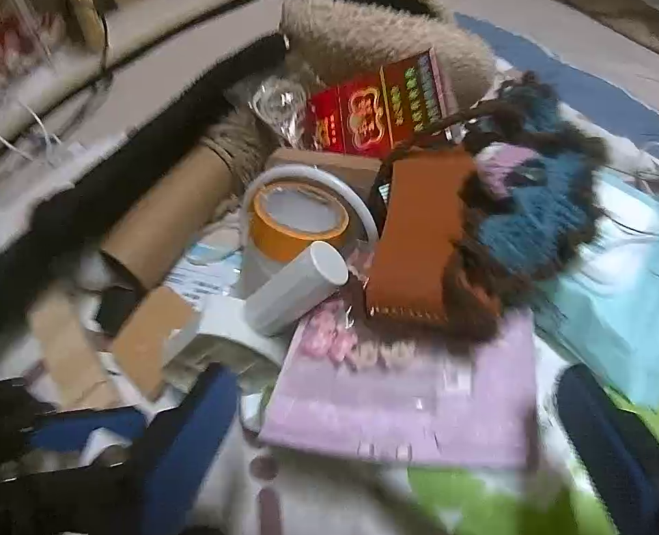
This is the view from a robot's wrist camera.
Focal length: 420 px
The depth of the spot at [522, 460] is 0.111 m.
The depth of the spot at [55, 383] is 0.205 m.
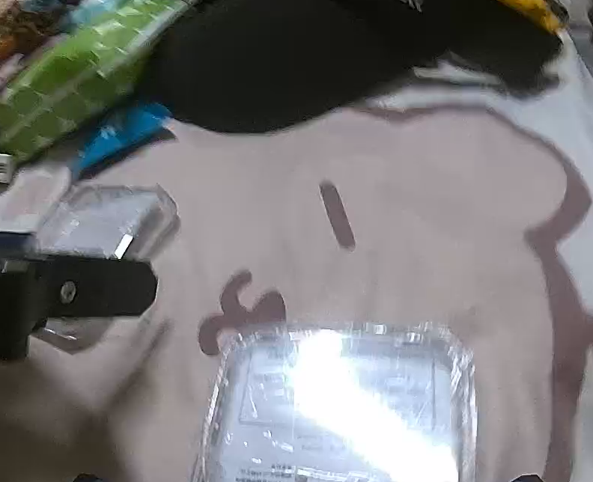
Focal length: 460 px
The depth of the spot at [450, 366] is 0.124 m.
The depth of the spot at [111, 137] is 0.243 m.
